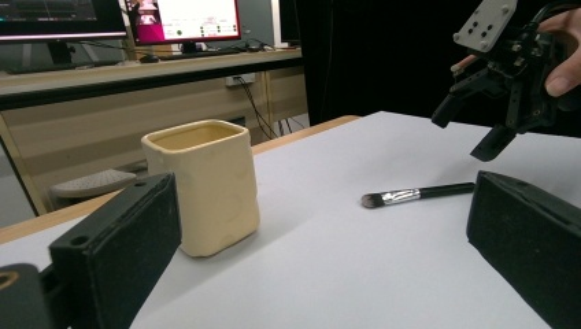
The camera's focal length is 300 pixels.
The picture puts the surface at <180, 144> at a depth of 1.0ft.
Looking through the camera, the surface at <332, 43> is about 5.1ft away.
The distance from the camera to the surface at <311, 257> is 0.9ft.
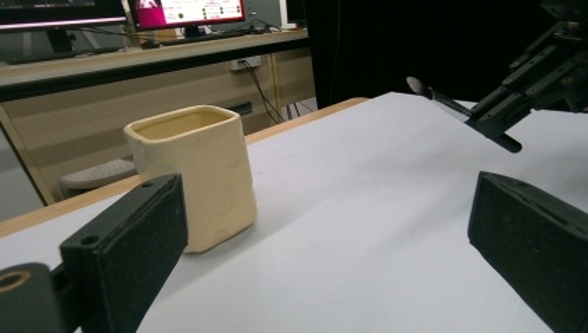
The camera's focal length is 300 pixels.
The picture puts the surface at <229, 50> at a depth of 4.0ft.
Looking through the camera, the surface at <448, 179> is about 1.1ft away.
The distance from the camera to the surface at <408, 278> is 0.7ft.
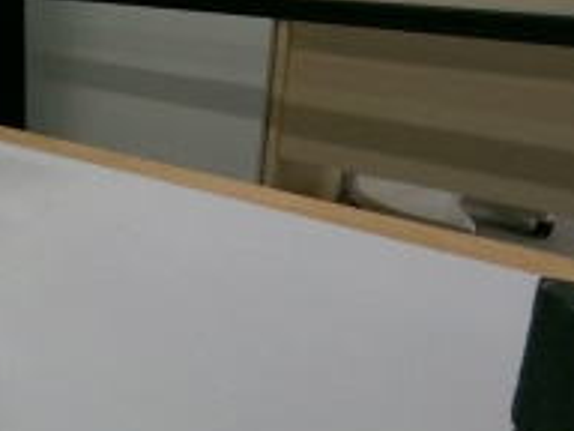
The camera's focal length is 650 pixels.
The picture puts the surface at <339, 249> at a depth of 1.4ft.
Looking through the camera, the surface at <449, 264> is about 1.4ft away.
The distance from the camera to the surface at <46, 73> is 6.0ft.
